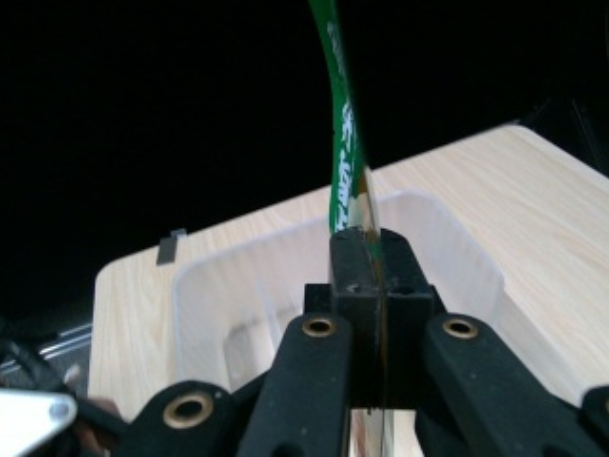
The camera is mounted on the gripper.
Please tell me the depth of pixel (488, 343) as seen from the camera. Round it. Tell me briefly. Close to 6 cm.
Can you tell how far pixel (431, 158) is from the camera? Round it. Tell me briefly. Maybe 56 cm.
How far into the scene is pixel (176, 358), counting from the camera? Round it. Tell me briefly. About 29 cm.
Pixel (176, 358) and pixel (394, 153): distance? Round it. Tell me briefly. Close to 108 cm.
